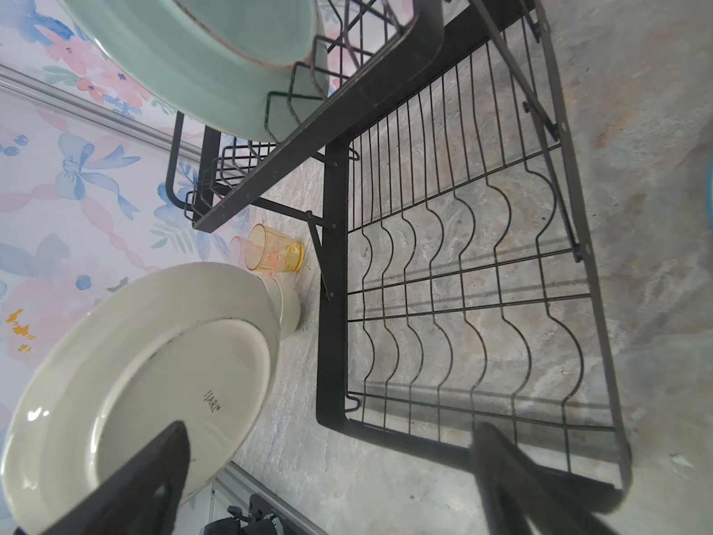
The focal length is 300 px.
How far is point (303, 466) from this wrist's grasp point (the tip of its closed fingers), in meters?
0.474

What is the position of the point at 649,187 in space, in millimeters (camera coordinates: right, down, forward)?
(225, -58, 253)

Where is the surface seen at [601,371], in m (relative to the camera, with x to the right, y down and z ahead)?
(0.191, 0.076, 0.254)

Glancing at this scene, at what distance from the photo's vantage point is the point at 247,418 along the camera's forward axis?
0.815 ft

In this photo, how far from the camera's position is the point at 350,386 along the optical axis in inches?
17.34

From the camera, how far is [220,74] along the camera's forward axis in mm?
155

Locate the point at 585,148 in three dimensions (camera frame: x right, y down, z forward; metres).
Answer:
(0.202, -0.099, 0.287)

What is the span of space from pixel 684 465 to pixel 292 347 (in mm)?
484

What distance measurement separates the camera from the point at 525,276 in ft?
0.989

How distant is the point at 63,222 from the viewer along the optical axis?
57.8 cm

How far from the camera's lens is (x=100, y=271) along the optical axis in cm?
60.8

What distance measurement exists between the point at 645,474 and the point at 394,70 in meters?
0.300

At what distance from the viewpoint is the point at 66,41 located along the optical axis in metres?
0.505

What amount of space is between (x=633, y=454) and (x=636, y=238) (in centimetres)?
14.9

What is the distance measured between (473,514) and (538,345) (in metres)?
0.165

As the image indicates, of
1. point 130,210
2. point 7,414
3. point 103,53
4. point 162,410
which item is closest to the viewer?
point 103,53

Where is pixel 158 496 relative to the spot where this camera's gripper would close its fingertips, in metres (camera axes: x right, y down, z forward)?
(-0.042, 0.005, -0.020)

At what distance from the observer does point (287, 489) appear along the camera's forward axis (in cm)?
50.5

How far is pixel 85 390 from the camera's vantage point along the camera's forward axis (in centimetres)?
14.6

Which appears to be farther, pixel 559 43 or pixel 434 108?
pixel 434 108

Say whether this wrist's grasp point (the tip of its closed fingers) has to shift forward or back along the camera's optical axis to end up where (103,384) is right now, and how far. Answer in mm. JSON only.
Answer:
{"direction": "forward", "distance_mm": 57}

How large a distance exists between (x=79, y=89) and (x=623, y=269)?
0.948 metres

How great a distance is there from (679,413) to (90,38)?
0.397 meters

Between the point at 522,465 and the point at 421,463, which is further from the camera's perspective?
the point at 421,463

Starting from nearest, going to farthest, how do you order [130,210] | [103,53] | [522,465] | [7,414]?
[522,465] → [103,53] → [7,414] → [130,210]

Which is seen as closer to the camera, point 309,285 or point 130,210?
point 309,285

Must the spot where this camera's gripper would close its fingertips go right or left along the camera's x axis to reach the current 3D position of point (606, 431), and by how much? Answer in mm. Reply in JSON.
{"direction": "right", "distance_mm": 199}
